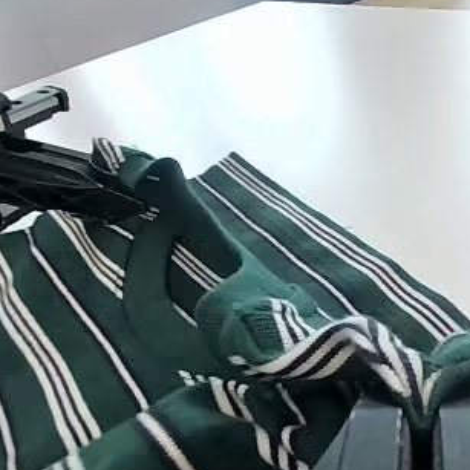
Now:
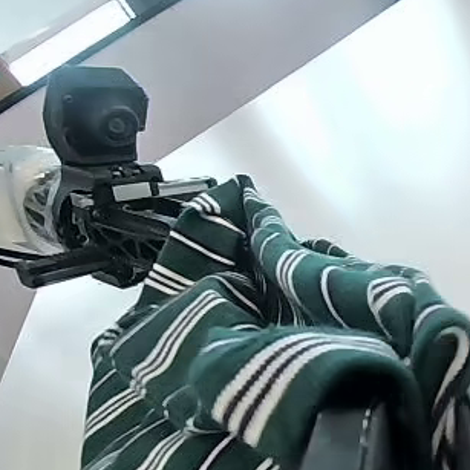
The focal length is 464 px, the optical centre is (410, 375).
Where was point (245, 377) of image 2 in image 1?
moved
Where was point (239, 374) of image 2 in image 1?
moved
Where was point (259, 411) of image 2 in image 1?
moved
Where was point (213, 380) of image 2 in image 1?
on the gripper
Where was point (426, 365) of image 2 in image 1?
on the gripper
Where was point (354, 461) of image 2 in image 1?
on the gripper
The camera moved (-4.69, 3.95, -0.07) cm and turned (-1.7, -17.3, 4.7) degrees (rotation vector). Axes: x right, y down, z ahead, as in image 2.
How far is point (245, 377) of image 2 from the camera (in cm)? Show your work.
Match in image 1: it moved, so can't triangulate
Depth ≈ 8.1 cm
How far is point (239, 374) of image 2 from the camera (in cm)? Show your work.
Match in image 1: it moved, so can't triangulate
Depth ≈ 8.2 cm
